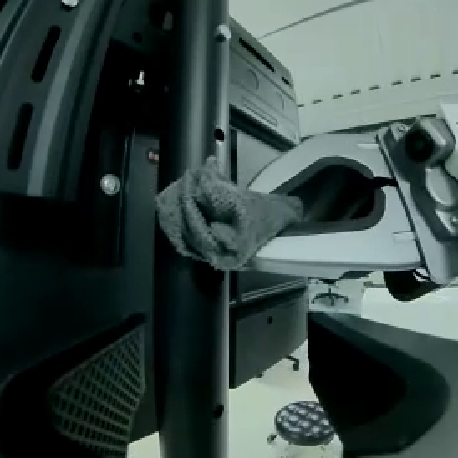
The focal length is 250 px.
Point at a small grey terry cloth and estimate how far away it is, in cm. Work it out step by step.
Location: (219, 219)
Edge pixels: (191, 170), (258, 249)
Size in the image = √((258 − 191)² + (249 − 170)²) = 104 px
True size ≈ 4.7 cm
Distance from the camera = focal length × true size / size in the image = 250 × 4.7 / 104 = 11.3 cm
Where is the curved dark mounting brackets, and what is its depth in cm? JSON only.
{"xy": [55, 5], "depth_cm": 12.8}
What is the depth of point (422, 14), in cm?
152.1
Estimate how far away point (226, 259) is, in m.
0.11
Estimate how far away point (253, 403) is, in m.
1.52
